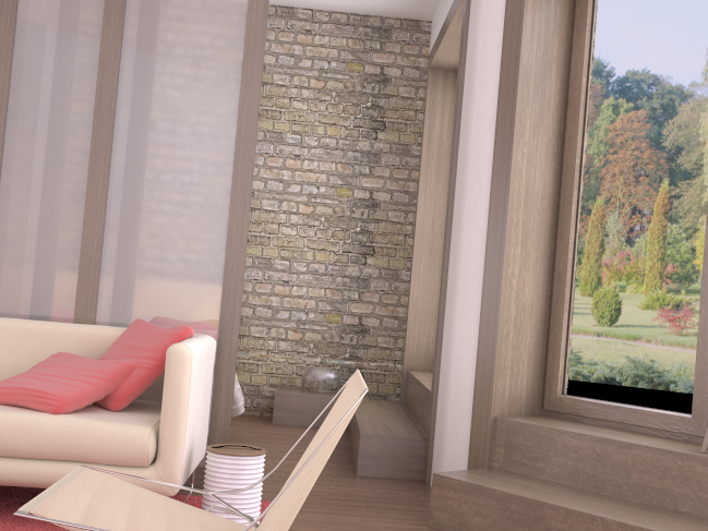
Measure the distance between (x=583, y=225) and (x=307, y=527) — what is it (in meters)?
1.96

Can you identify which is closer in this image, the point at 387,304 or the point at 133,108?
the point at 133,108

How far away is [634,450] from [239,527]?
1.81m

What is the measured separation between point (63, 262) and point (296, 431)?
2617mm

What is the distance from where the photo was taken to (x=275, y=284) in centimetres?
763

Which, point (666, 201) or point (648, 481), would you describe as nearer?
point (648, 481)

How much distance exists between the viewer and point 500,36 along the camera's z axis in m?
4.75

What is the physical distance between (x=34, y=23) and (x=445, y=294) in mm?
2532

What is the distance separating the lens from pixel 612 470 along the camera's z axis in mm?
4074

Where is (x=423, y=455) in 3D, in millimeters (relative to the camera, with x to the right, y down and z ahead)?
(391, 1060, 5391)

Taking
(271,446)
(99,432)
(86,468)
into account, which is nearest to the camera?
(86,468)

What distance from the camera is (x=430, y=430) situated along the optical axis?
5278 mm

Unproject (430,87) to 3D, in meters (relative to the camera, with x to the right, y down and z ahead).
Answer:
(0.58, -1.34, 7.27)

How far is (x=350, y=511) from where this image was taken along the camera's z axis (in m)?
4.47

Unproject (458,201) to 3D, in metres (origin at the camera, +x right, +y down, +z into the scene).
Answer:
(0.56, -0.34, 5.13)

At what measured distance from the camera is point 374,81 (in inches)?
303

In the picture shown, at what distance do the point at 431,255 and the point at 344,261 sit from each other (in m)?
0.78

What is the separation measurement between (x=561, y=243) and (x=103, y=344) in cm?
226

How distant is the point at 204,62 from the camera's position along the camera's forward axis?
483cm

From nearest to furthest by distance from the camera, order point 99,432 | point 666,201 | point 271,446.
point 99,432 < point 666,201 < point 271,446

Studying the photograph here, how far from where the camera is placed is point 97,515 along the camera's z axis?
2636 mm

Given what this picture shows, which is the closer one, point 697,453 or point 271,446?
point 697,453

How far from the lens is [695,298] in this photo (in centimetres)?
425
